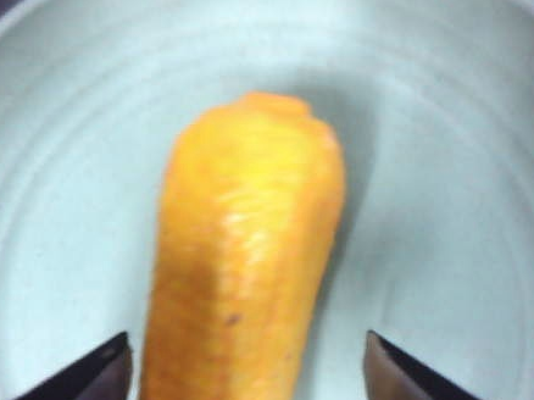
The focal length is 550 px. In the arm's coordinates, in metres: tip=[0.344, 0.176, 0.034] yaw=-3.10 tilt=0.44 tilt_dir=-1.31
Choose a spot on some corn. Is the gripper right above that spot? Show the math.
Corn: pixel (240, 315)
Spot straight below the gripper: (248, 346)
Gap right in the image: about 0.000 m
Gap up in the image: about 0.009 m
Image right, in the arm's axes = (cos(yaw), sin(yaw)) = (cos(-3.10), sin(-3.10)) = (-0.999, -0.042)
Image up, in the arm's axes = (-sin(yaw), cos(yaw)) = (0.042, -0.999)
Move = gap right * image right + gap up * image up = 0.000 * (-0.999, -0.042) + 0.009 * (0.042, -0.999) = (0.000, -0.009) m
Target = tip + move = (0.344, 0.176) + (0.000, -0.009) = (0.344, 0.167) m
Distance to move = sqrt(0.000^2 + (-0.009)^2) = 0.009 m
Lined up (within 0.02 m)? 0.009 < 0.02, so yes
